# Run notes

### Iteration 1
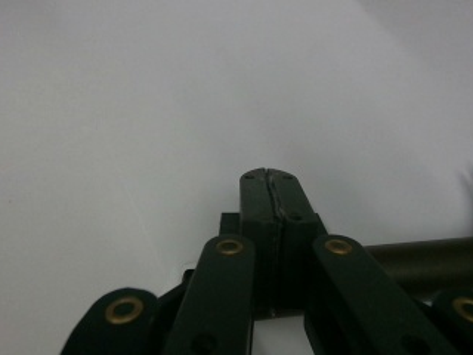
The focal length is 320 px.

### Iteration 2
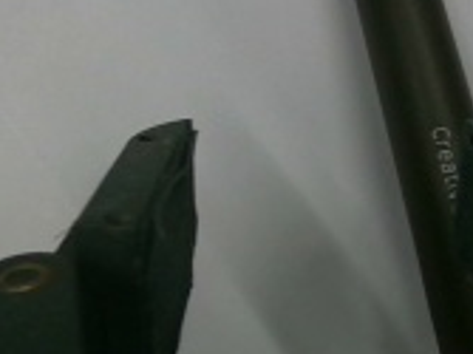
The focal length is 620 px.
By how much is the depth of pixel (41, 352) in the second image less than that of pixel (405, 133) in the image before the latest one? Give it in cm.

7.5 cm

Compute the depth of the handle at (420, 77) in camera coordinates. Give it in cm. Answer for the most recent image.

12.1 cm

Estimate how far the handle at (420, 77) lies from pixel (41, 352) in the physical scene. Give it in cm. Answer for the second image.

9.1 cm

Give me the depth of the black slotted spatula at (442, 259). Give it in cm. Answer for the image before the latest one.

8.7 cm

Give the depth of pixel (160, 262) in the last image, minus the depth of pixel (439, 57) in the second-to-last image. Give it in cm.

-7.2 cm

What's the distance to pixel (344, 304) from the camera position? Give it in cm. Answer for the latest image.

13.1 cm

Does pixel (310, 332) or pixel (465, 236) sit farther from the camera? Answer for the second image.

pixel (310, 332)

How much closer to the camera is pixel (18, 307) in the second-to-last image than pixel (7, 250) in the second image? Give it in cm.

2.9 cm

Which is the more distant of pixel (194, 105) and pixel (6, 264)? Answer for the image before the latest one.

pixel (194, 105)

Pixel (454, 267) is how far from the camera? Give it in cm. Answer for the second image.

9.8 cm

